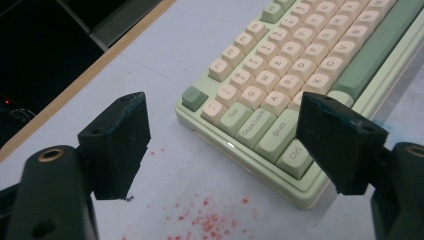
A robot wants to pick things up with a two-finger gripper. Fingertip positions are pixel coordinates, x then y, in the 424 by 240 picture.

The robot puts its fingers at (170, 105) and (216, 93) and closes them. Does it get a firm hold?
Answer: No

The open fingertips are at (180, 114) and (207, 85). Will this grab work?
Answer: Yes

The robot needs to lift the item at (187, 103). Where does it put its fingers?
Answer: [[177, 115], [209, 83]]

